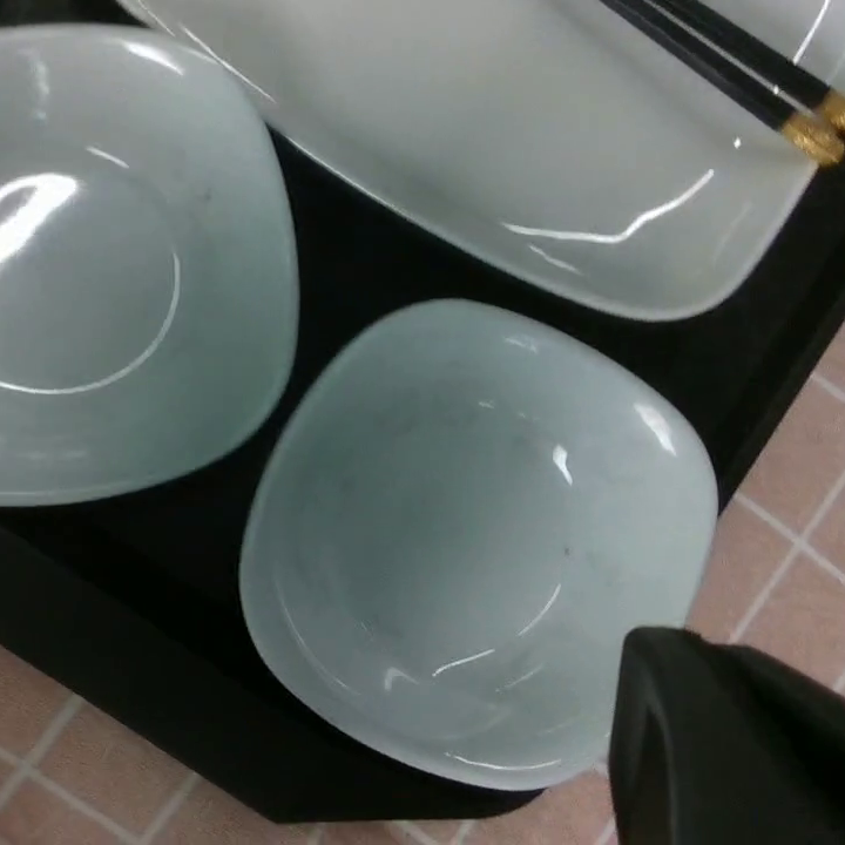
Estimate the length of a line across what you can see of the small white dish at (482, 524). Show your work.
Real size ~ 12.4 cm
Opposite edges: (356, 739), (589, 349)
Apparent size = sqrt((589 - 356)**2 + (739 - 349)**2) = 454 px
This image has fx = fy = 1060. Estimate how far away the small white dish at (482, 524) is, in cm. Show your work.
Distance from the camera = focal length * real size / apparent size = 1060 * 12.4 / 454 = 29.0 cm
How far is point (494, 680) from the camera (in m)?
0.306
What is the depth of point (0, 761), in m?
0.294
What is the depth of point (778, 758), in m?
0.091
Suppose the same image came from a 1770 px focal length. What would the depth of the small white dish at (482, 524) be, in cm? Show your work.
Distance from the camera = focal length * real size / apparent size = 1770 * 12.4 / 454 = 48.3 cm
